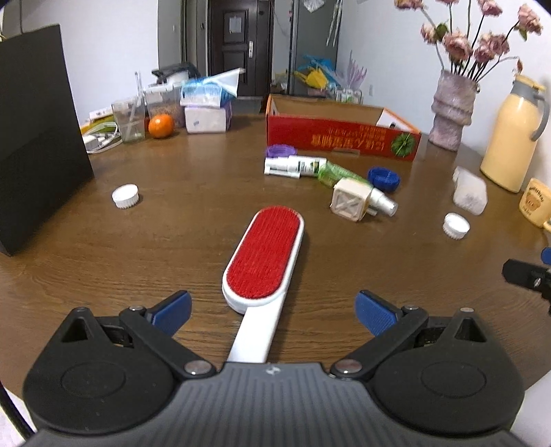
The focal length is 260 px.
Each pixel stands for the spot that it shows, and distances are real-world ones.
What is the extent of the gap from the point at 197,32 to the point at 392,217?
14.578 feet

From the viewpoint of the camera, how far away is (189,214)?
1.045 feet

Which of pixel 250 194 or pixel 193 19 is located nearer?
pixel 250 194

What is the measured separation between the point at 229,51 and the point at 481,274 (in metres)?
4.916

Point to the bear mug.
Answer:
[536,203]

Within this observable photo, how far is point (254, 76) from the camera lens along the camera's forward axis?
411.3cm

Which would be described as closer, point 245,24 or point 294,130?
point 294,130

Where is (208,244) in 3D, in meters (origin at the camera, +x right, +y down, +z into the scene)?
(-0.072, 0.017, 0.276)

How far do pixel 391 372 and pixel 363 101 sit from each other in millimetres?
2301

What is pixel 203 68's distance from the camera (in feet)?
12.330

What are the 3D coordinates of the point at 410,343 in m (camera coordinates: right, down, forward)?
(0.048, 0.040, 0.075)

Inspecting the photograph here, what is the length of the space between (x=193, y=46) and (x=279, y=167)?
4.069 meters

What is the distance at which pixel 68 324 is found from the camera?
2.63 inches

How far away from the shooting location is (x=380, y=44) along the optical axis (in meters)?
1.433

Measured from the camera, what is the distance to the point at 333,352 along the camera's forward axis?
184 mm

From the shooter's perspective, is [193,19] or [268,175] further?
[193,19]

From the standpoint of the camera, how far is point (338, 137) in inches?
18.52

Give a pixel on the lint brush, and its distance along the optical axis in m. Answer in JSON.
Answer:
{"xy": [263, 254], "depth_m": 0.227}

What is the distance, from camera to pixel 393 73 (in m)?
1.345
